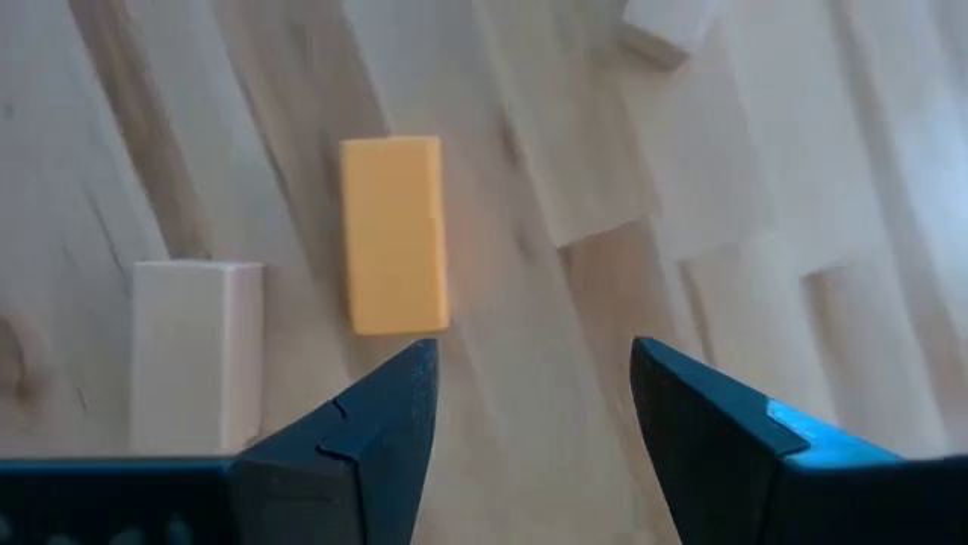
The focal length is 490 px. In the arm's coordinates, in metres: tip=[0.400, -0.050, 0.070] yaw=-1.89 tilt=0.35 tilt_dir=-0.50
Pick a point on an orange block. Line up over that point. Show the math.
Orange block: pixel (392, 229)
Spot straight below the gripper: (507, 319)
Gap right in the picture ≈ -0.039 m
Gap up in the picture ≈ 0.031 m
Picture right, in the arm's axes = (cos(yaw), sin(yaw)) = (cos(-1.89), sin(-1.89)) = (-0.314, -0.949)
Picture up, in the arm's axes = (-sin(yaw), cos(yaw)) = (0.949, -0.314)
Move = gap right × picture right + gap up × picture up = -0.039 × (-0.314, -0.949) + 0.031 × (0.949, -0.314) = (0.042, 0.027) m
Goal = tip + move = (0.400, -0.050) + (0.042, 0.027) = (0.442, -0.023) m
Distance to move = √(0.042² + 0.027²) = 0.050 m
Lined up before the move (within 0.02 m)? 0.050 ≥ 0.02, so no
